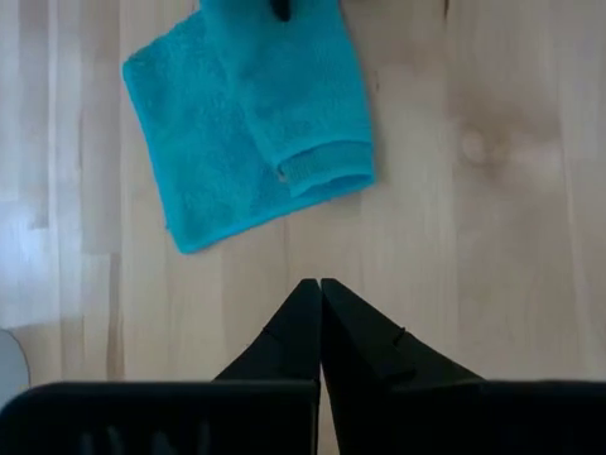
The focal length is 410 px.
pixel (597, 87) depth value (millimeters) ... 188
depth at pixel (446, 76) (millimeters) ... 214
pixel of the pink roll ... No pink roll visible
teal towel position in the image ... (246, 120)
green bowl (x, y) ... No green bowl in this image
